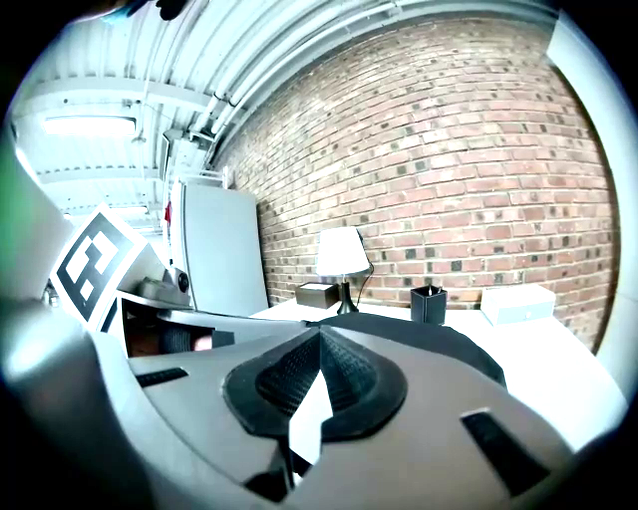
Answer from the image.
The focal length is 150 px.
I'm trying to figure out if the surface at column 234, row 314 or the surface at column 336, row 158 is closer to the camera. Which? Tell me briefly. The surface at column 336, row 158, it seems.
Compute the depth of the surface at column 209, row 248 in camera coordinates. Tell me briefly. About 788mm.
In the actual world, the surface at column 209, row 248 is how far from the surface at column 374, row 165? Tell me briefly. Approximately 1002mm.
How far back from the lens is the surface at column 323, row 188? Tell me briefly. 786mm, roughly.
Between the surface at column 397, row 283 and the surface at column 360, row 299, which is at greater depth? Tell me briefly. It would be the surface at column 360, row 299.
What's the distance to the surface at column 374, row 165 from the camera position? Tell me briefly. Its depth is about 611mm.
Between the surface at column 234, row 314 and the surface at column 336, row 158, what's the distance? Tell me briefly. Straight line: 1126mm.
